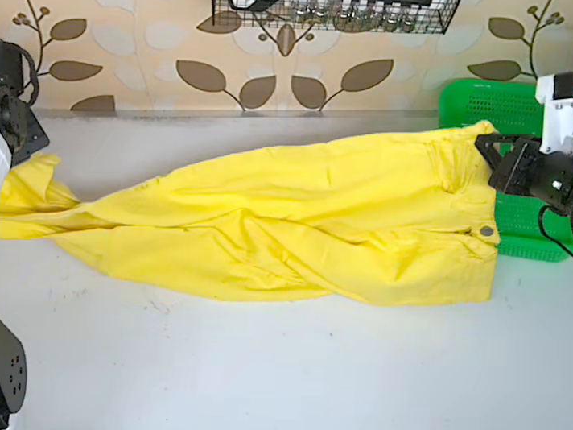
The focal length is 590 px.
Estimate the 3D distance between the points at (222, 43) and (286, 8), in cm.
23.0
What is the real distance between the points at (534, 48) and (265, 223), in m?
0.646
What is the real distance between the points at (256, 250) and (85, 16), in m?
0.533
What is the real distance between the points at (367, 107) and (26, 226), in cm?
72.9
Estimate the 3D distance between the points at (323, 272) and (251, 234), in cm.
13.4
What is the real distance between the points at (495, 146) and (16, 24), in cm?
85.9
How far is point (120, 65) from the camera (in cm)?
117.8
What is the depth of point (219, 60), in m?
1.151
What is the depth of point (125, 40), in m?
1.125
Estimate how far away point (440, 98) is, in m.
1.169
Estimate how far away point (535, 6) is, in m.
1.072
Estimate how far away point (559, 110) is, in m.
0.664
